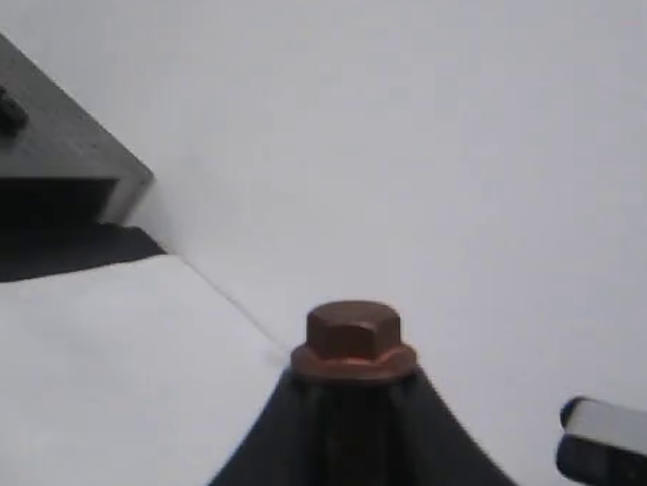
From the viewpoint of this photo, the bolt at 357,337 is 0.108m away.
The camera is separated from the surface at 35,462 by 0.528m.
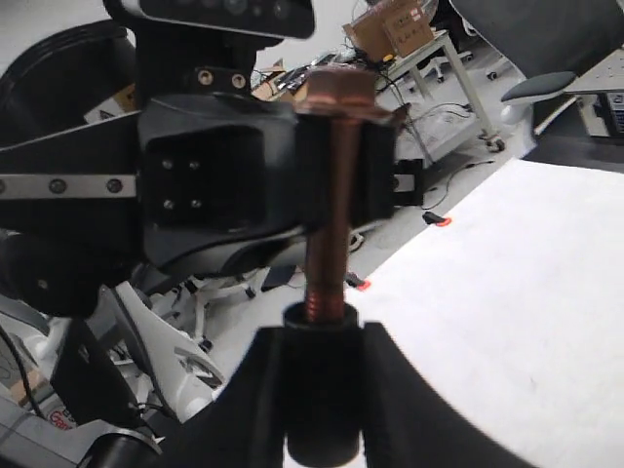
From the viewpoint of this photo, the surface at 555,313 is 0.485m away.
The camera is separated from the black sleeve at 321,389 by 0.102m.
